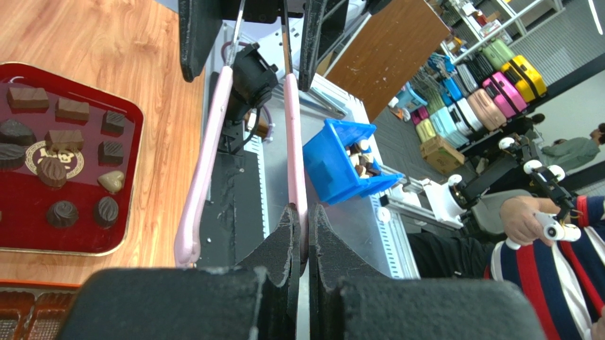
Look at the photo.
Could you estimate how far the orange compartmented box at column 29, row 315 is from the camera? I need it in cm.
27.4cm.
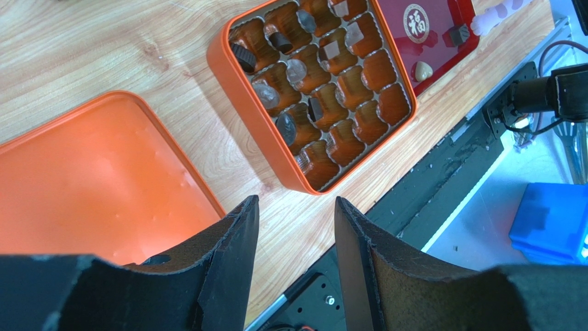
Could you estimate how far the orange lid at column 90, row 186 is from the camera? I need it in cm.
25.0cm.
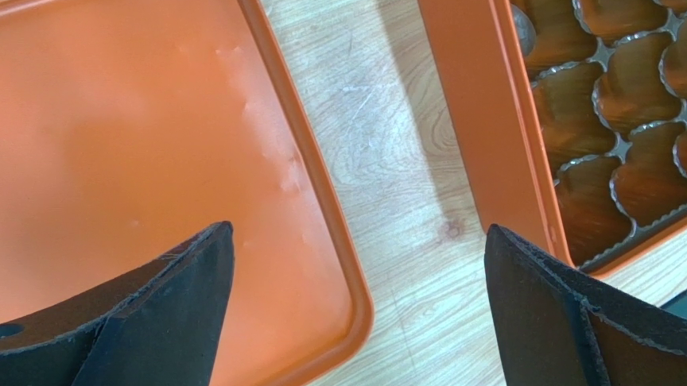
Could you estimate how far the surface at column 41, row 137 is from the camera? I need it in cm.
19.1cm.
